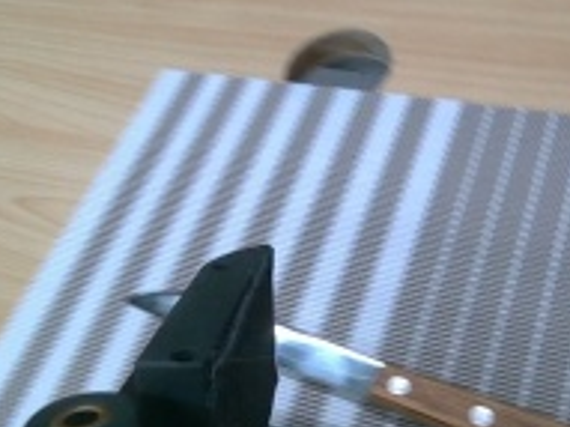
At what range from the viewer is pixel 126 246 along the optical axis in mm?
278

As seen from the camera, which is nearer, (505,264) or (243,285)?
(243,285)

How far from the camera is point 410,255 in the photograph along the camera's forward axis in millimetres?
234

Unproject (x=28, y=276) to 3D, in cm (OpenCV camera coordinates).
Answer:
(-10.5, 2.7, 28.7)

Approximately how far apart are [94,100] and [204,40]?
0.202ft

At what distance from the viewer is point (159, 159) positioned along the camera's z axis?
30.0cm

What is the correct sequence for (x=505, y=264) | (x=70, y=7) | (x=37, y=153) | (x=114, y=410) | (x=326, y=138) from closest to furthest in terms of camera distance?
(x=114, y=410)
(x=505, y=264)
(x=326, y=138)
(x=37, y=153)
(x=70, y=7)

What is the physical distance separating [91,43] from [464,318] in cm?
25.2

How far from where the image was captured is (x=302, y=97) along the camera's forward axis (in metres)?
0.295

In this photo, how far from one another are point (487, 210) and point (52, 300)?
176mm

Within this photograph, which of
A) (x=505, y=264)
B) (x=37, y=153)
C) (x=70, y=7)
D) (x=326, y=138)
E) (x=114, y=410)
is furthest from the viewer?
(x=70, y=7)

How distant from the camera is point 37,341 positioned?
10.46 inches

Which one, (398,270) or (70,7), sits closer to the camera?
(398,270)

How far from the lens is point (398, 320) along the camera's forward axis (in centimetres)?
22.2

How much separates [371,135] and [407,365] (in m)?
0.102

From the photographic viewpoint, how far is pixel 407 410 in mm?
202

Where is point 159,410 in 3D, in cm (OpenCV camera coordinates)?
(-1.3, 2.1, 7.1)

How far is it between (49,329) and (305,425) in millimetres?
115

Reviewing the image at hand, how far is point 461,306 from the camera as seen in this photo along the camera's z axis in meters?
0.217

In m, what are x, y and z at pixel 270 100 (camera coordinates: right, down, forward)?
(-0.005, -0.051, 0.299)

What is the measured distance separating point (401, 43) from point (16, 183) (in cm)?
18.9

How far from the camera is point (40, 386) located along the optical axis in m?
0.254

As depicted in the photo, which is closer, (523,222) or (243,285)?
(243,285)
